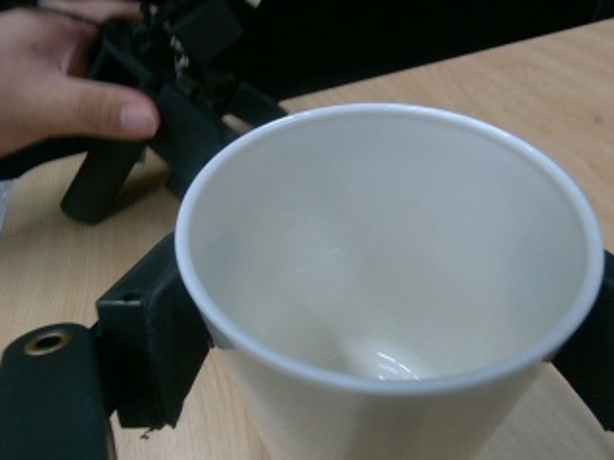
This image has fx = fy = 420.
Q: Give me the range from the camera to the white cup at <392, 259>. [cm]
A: Approximately 12.6 cm
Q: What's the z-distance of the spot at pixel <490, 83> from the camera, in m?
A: Approximately 0.338 m
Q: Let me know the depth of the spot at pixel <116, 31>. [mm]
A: Approximately 190 mm
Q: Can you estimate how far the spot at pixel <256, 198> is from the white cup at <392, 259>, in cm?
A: Approximately 5.1 cm
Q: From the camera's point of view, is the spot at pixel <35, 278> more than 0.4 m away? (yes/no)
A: No
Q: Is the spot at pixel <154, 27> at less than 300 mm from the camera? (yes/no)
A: Yes
